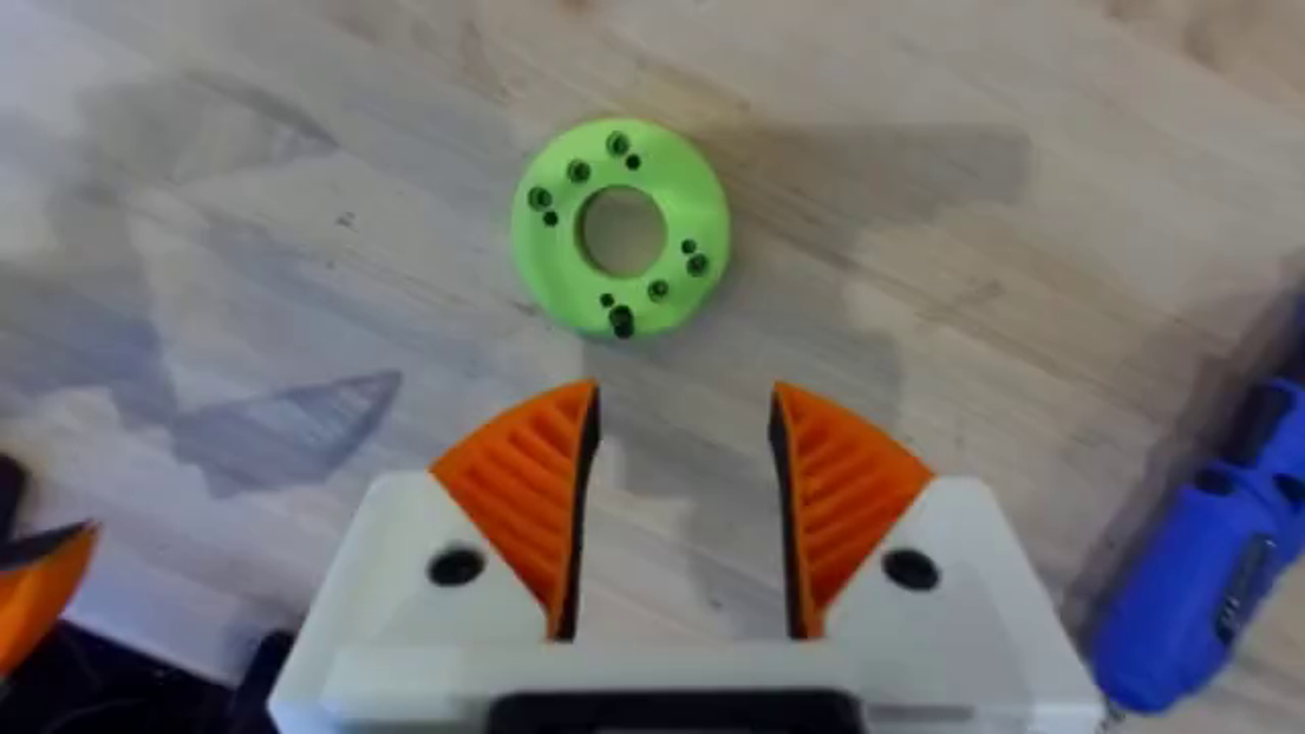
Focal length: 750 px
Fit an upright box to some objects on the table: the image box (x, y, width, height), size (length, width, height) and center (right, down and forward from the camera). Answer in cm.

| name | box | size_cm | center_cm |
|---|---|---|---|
| green ring | [512, 118, 218, 220] | [8.7, 8.6, 2.1] | [-1.3, -5.8, 31.2] |

